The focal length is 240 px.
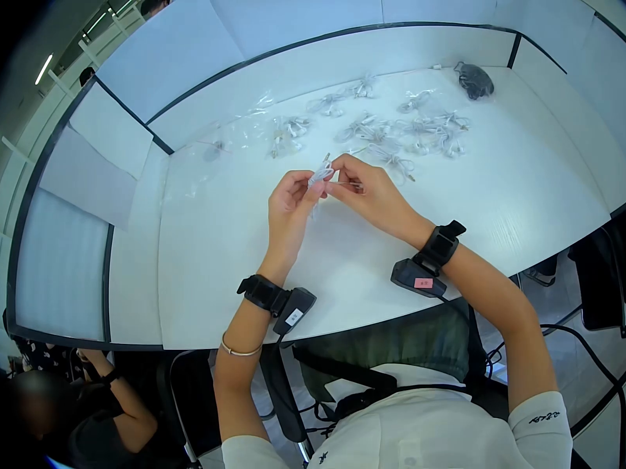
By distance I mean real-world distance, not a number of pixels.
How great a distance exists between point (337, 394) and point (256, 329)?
214mm

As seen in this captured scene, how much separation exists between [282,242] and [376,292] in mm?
143

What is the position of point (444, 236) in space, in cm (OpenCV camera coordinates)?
(15.1, 0.2, 24.8)

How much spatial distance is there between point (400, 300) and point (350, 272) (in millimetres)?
80

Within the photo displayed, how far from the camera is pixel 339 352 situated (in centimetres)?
41.7

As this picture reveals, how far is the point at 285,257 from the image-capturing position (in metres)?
0.28

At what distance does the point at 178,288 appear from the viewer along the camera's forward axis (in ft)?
1.38

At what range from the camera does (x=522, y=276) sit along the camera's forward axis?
677 mm

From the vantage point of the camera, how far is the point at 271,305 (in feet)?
0.96

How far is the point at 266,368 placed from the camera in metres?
0.36

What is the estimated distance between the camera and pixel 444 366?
32.8cm

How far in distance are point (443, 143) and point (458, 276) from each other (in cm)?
23.5

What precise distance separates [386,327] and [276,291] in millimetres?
230

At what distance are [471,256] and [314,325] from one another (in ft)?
0.75

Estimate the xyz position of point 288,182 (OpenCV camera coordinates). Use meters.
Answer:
(-0.032, -0.066, 0.300)

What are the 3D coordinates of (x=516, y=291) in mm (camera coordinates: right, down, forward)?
(254, 74, 216)

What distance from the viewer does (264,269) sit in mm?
291

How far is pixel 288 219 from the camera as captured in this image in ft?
0.91
